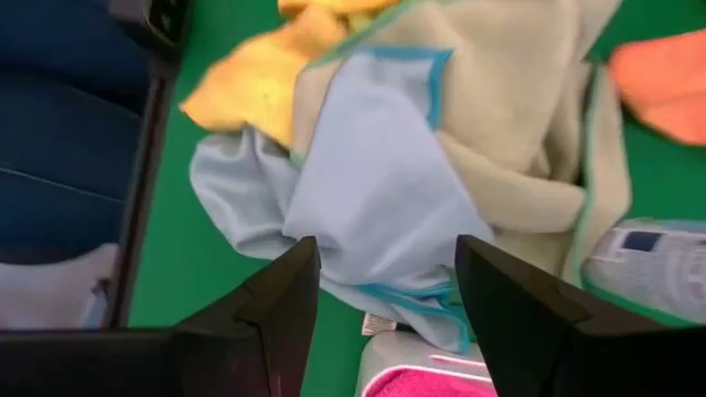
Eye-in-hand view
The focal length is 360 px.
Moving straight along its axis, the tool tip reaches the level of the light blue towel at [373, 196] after 8.2 cm.
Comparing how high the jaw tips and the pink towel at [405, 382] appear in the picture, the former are higher.
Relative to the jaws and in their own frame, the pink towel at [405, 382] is 2.4 cm right, 13.7 cm down and 7.9 cm forward.
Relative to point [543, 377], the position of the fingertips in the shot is higher.
